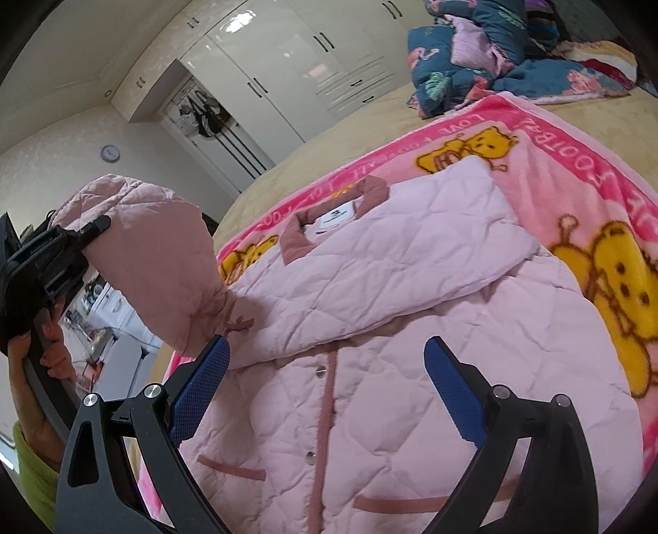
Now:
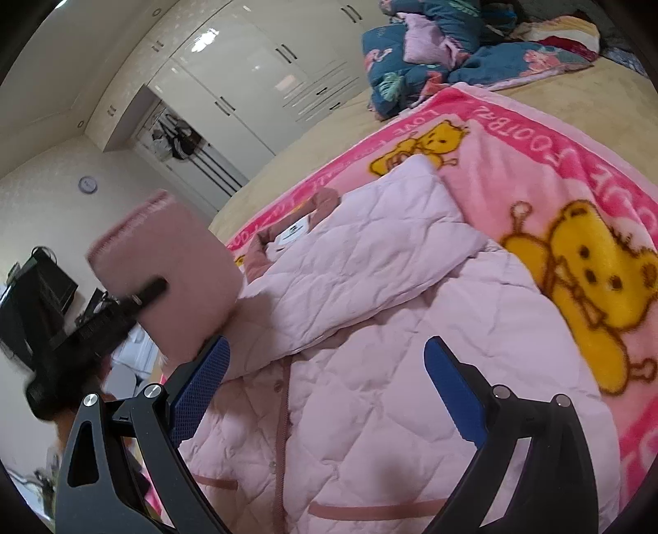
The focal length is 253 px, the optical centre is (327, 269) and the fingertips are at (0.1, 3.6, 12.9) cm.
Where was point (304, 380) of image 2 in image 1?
[354, 367]
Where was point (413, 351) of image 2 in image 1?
[472, 344]
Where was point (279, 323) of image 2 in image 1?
[329, 305]
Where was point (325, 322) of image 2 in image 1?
[385, 308]
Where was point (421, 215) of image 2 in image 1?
[482, 214]
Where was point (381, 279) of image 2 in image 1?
[444, 270]
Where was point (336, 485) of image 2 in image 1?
[387, 477]
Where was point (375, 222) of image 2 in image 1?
[436, 214]
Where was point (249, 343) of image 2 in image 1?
[288, 325]
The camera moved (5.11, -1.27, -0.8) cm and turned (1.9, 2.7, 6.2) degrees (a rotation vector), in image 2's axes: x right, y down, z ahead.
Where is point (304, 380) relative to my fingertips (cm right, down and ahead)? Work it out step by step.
Match in image 1: (354, 367)
Lens distortion: too large to triangulate
Depth ≈ 25.2 cm
Right of the camera ≈ -2.5 cm
Down from the camera ≈ 11.9 cm
From the fingertips = (right, down, depth) - fingertips = (-2.5, 11.9, 25.2) - (0.1, 3.6, 12.9) = (-2.6, 8.3, 12.3) cm
Would the fingertips close on that exact spot? no
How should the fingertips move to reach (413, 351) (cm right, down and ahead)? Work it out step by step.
Match in image 1: (472, 344)
Lens distortion: too large to triangulate
Depth ≈ 19.1 cm
Right of the camera ≈ 7.0 cm
Down from the camera ≈ 6.7 cm
From the fingertips = (right, down, depth) - fingertips = (7.0, 6.7, 19.1) - (0.1, 3.6, 12.9) = (6.9, 3.1, 6.2) cm
Would the fingertips close on that exact spot? no
